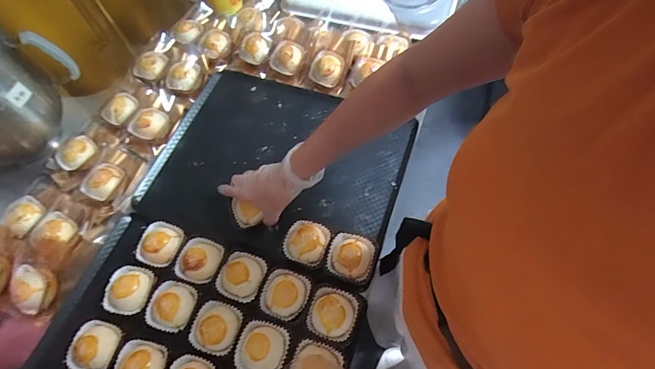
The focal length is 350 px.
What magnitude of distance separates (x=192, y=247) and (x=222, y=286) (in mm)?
81

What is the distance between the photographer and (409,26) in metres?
0.782

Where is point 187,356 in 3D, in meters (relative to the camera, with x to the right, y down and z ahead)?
(-0.196, 0.241, 0.494)

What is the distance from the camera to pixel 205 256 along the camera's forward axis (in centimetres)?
55.2

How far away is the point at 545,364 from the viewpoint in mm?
204

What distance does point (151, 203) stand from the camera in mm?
638

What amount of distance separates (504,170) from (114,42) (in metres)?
0.796

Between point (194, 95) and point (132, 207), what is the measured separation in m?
0.265

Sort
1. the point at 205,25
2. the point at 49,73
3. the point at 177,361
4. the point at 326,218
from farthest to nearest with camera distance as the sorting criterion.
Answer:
the point at 205,25 → the point at 49,73 → the point at 326,218 → the point at 177,361

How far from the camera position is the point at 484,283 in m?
0.262

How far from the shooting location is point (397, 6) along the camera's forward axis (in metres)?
0.795

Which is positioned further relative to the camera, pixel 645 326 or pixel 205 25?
pixel 205 25

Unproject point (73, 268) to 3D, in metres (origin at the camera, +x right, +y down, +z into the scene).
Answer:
(-0.442, 0.147, 0.614)

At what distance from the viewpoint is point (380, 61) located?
0.709 m

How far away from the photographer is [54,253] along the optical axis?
22.40 inches

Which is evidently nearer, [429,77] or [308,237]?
[429,77]

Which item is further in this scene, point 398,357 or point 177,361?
point 398,357

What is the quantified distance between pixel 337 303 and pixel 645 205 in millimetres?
415

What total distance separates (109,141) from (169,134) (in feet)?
0.376

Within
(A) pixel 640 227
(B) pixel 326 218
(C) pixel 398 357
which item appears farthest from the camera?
(C) pixel 398 357

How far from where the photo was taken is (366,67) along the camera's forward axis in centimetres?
70.0

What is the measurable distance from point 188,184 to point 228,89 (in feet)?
0.778

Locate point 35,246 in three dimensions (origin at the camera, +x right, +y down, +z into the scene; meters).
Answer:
(-0.489, 0.104, 0.590)
